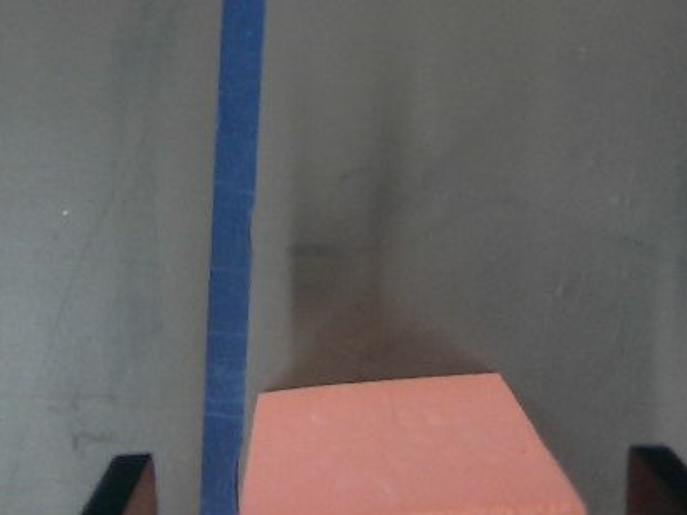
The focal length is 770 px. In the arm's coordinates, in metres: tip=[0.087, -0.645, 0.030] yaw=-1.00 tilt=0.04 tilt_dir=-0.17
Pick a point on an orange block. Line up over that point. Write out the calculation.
Orange block: at (412, 482)
Spot straight below the gripper: (386, 467)
Offset right in the image ~ 0.003 m
Offset up in the image ~ 0.005 m
Image right, in the arm's axes = (cos(yaw), sin(yaw)) = (cos(-1.00), sin(-1.00)) = (0.540, -0.841)
Image up, in the arm's axes = (-sin(yaw), cos(yaw)) = (0.841, 0.540)
Move = offset right * image right + offset up * image up = 0.003 * (0.540, -0.841) + 0.005 * (0.841, 0.540) = (0.006, 0.000) m
Target = tip + move = (0.087, -0.645) + (0.006, 0.000) = (0.093, -0.645) m
Distance to move = sqrt(0.006**2 + 0.000**2) = 0.006 m
Lined up to begin with (within 0.02 m)? 0.006 < 0.02, so yes
